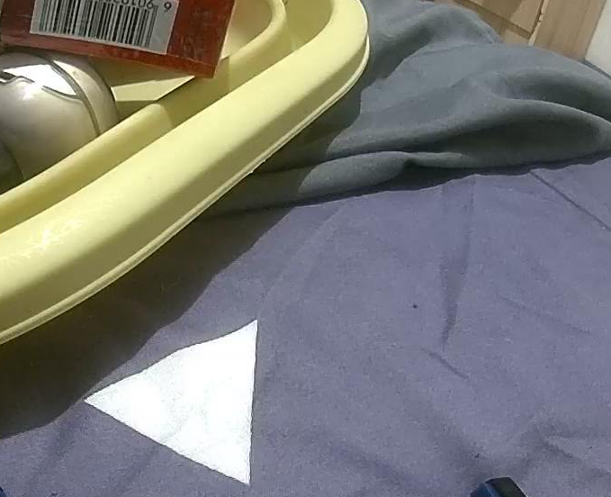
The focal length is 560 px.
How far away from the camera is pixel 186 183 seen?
11.2 centimetres

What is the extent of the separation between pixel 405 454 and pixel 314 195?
87 mm

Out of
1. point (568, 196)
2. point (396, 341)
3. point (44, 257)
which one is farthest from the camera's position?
point (568, 196)

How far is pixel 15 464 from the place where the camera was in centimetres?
10.4

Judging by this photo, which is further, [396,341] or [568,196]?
[568,196]

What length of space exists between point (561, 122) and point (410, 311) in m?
0.124

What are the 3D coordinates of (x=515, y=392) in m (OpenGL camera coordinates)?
(0.056, -0.036, -0.138)

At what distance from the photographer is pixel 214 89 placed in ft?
0.515

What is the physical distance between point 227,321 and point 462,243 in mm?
81

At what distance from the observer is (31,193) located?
0.109 metres

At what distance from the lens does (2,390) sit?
11.3 cm

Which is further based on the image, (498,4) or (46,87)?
(498,4)

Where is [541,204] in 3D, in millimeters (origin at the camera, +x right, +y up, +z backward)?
(88, 18, -200)

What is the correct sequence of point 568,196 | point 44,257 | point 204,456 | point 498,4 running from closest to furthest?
point 44,257, point 204,456, point 568,196, point 498,4

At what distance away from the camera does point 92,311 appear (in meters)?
0.132

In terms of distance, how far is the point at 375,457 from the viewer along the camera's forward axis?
0.394 ft

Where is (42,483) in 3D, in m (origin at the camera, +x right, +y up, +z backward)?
(-0.054, -0.049, -0.102)

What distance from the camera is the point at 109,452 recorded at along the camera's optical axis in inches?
4.31

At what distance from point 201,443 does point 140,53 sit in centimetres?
10.3

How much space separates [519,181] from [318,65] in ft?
0.331

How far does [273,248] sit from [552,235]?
101mm

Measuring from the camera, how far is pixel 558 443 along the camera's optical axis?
12.9 cm

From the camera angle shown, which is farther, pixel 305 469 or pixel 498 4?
pixel 498 4
